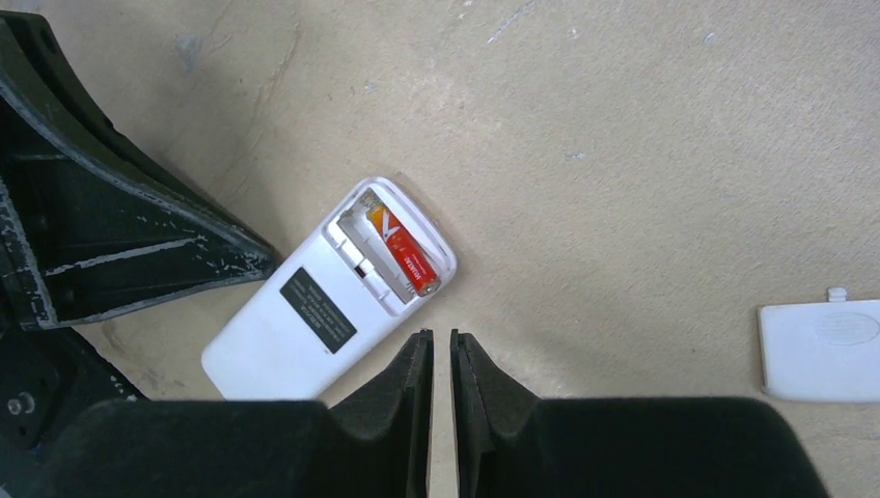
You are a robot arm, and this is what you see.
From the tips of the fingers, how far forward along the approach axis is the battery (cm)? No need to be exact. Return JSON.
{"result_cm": 4}
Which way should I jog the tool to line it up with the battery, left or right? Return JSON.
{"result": "left"}
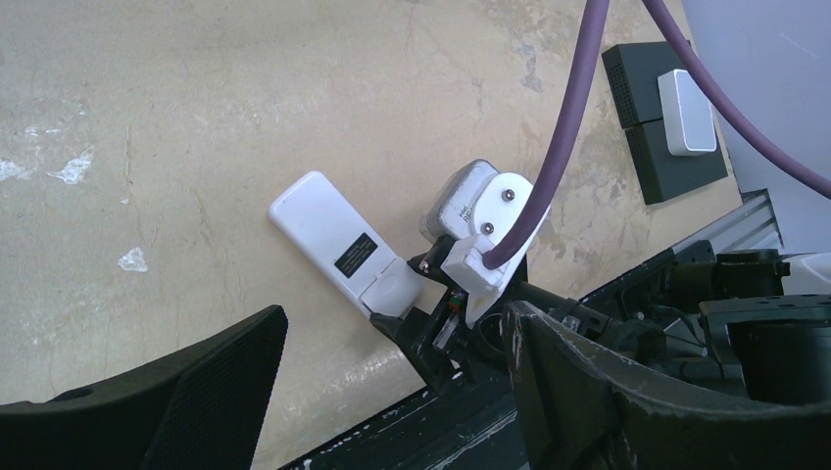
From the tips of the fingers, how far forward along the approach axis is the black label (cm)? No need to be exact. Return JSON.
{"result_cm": 14}
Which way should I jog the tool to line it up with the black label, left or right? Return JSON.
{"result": "left"}
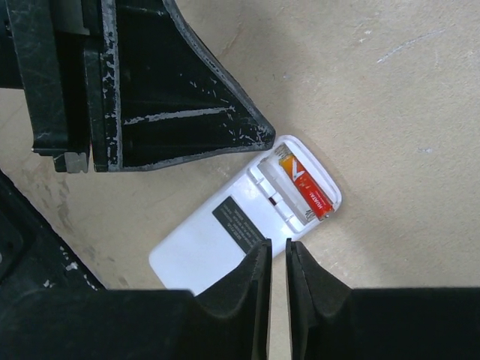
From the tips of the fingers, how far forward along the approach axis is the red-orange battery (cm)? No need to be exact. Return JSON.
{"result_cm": 4}
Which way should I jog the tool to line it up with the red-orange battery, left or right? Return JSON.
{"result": "right"}
